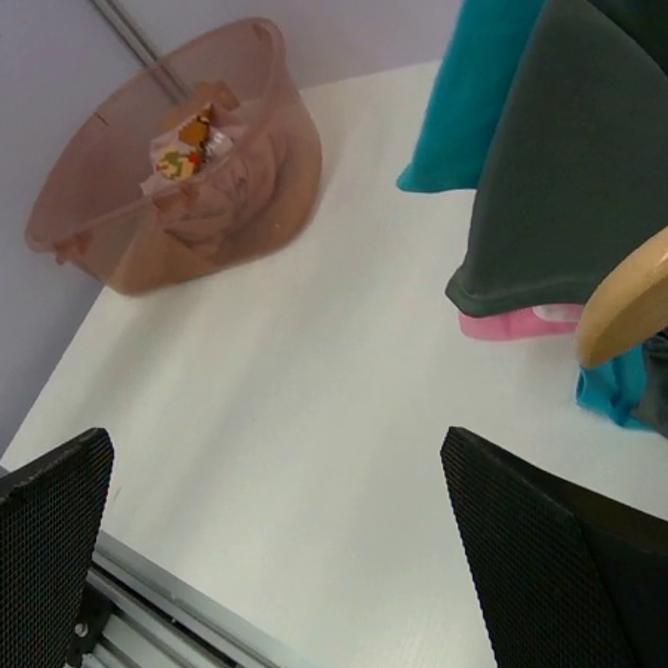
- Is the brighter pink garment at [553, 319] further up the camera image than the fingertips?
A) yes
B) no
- A)
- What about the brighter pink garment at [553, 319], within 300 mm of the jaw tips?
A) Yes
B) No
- B)
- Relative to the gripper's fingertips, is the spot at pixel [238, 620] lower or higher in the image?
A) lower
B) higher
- A)
